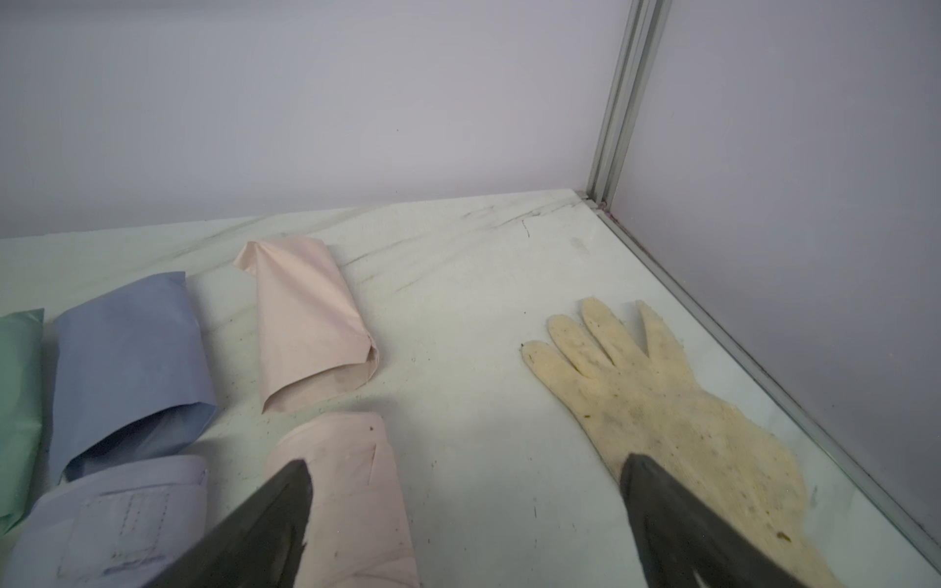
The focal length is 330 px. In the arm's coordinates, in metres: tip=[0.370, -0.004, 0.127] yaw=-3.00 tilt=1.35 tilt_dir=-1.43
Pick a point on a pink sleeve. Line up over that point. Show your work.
Pink sleeve: pixel (305, 326)
Spot straight below the gripper: (463, 581)
Error right in the image ≈ -0.123 m
Error up in the image ≈ 0.137 m
Image right, in the arm's axes = (cos(yaw), sin(yaw)) = (cos(-3.00), sin(-3.00)) = (-0.990, -0.141)
Image up, in the arm's axes = (-sin(yaw), cos(yaw)) = (0.141, -0.990)
Move = error right * image right + error up * image up = -0.123 * (-0.990, -0.141) + 0.137 * (0.141, -0.990) = (0.141, -0.118) m
New position = tip + move = (0.370, -0.004) + (0.141, -0.118) = (0.511, -0.122) m
Distance to move = sqrt(0.141^2 + (-0.118)^2) = 0.184 m
Lined up before the move (within 0.02 m)? 0.184 >= 0.02, so no
